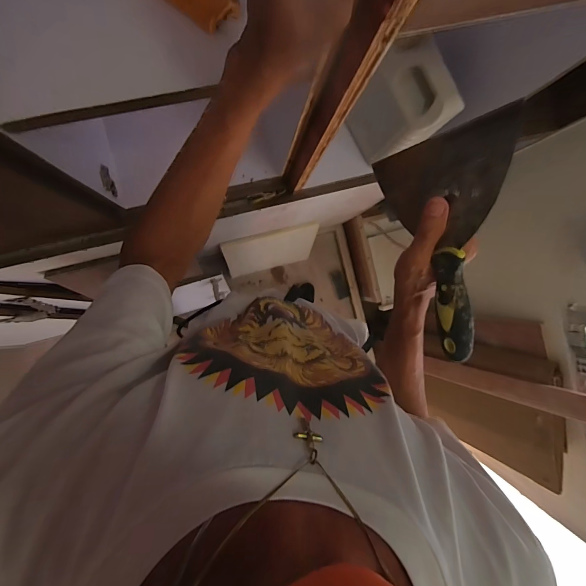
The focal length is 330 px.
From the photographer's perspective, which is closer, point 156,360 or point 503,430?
point 156,360

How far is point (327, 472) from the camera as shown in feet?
0.639

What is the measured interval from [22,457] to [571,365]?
1.213 m

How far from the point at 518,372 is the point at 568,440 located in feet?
0.796

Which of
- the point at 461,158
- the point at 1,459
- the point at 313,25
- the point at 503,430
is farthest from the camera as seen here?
the point at 503,430

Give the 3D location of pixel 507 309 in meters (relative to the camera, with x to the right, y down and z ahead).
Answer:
(0.712, 0.055, 1.101)

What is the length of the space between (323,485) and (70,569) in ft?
0.410

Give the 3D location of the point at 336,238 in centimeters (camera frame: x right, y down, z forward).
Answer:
(18.5, -23.3, 140.8)

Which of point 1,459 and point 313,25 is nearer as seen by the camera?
point 1,459

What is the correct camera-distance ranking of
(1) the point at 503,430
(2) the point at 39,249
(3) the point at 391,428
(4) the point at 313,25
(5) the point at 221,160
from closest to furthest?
(4) the point at 313,25, (3) the point at 391,428, (5) the point at 221,160, (2) the point at 39,249, (1) the point at 503,430

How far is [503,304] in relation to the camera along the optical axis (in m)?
1.112

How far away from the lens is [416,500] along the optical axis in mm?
197

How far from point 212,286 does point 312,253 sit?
493 millimetres

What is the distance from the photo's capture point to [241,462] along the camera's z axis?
0.185m

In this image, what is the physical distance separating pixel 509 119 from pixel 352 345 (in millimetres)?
269

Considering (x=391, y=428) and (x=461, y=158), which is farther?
(x=461, y=158)

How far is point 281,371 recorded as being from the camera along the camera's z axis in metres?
0.290

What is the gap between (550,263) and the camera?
0.946 metres

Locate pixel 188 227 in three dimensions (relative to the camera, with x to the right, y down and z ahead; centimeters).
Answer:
(-10.8, -6.8, 34.2)

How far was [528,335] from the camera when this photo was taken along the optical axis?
1.045 metres

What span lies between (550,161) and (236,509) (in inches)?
42.72

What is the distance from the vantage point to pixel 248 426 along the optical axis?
21.3 centimetres

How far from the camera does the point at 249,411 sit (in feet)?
0.745
